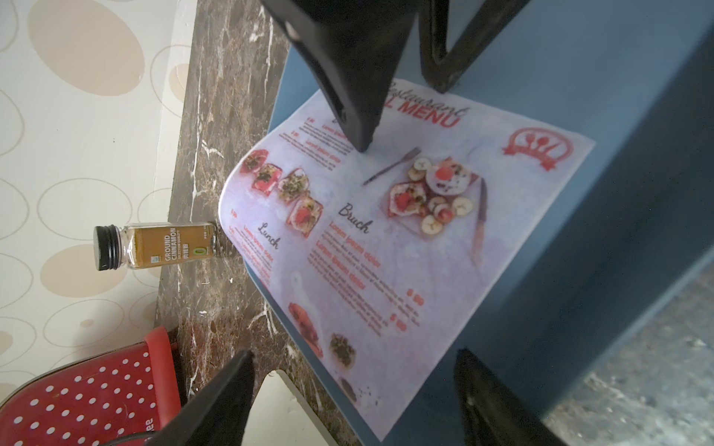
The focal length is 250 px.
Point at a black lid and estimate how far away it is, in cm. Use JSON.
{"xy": [108, 257], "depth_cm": 24.3}
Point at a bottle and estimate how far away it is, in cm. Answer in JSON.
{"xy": [140, 245], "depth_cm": 25.7}
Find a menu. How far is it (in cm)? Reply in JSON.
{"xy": [378, 239], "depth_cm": 9.8}
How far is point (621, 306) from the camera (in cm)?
7.1
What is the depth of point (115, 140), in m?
0.385
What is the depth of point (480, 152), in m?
0.101
